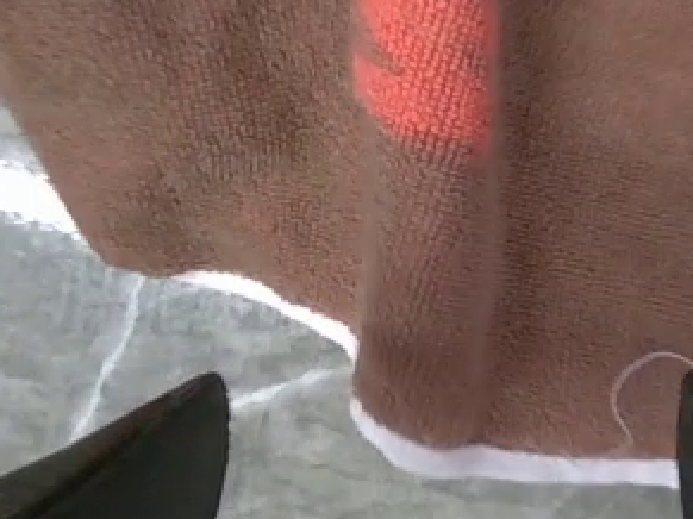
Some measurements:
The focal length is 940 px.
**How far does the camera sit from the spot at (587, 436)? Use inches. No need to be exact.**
~7 inches

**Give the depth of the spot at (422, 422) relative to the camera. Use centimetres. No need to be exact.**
~17 centimetres

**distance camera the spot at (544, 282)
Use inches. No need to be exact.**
~7 inches

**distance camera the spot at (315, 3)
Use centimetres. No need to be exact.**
~17 centimetres

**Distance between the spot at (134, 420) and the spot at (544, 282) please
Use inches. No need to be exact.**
~3 inches

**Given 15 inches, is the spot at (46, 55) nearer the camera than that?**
yes

